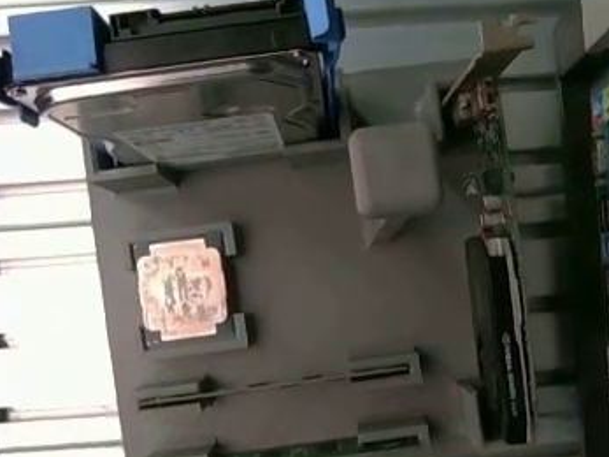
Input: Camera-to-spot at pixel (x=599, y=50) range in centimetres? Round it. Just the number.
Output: 31
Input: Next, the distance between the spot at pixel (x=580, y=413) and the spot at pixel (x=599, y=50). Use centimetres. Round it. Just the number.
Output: 18
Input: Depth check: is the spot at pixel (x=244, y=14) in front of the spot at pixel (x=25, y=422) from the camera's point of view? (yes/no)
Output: Yes
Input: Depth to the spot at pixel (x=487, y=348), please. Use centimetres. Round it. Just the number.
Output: 30
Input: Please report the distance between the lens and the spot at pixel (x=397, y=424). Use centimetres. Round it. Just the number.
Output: 34
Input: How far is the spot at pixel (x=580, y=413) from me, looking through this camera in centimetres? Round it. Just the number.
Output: 35
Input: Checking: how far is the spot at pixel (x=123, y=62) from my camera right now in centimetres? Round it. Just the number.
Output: 23
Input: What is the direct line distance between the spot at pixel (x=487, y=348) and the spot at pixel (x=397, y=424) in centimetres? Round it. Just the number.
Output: 7
